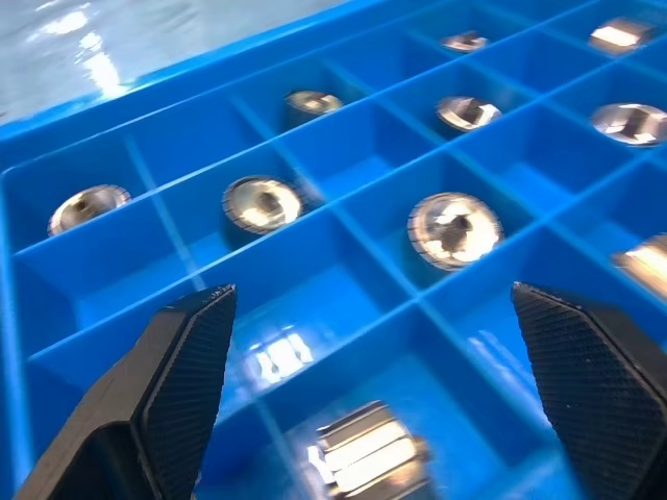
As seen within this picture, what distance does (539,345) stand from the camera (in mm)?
90

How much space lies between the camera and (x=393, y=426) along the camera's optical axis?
122 millimetres

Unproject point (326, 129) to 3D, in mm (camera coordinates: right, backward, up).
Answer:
(0, -197, 57)

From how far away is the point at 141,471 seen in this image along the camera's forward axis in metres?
0.06

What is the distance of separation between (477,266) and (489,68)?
0.14 m

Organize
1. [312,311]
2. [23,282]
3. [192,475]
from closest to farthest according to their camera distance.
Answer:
[192,475], [23,282], [312,311]

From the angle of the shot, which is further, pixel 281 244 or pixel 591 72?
pixel 591 72

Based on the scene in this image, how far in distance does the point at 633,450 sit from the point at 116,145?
204 millimetres

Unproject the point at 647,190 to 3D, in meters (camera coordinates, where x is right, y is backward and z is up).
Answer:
(0.131, -0.167, 0.024)

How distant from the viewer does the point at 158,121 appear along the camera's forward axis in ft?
0.63

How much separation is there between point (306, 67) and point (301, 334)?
0.460 ft

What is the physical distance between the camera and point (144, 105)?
0.610 feet

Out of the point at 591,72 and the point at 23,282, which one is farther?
the point at 591,72

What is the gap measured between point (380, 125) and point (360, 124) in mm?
11

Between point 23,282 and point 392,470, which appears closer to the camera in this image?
point 392,470

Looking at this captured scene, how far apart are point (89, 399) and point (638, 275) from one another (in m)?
0.16

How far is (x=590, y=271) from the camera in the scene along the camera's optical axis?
0.469 feet

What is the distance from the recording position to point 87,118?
17.7 cm

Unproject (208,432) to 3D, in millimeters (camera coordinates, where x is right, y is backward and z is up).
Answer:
(-23, -79, -35)

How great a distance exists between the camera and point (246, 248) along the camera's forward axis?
0.496ft

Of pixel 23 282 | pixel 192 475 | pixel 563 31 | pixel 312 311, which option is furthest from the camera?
pixel 563 31

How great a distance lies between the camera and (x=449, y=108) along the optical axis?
0.21 m
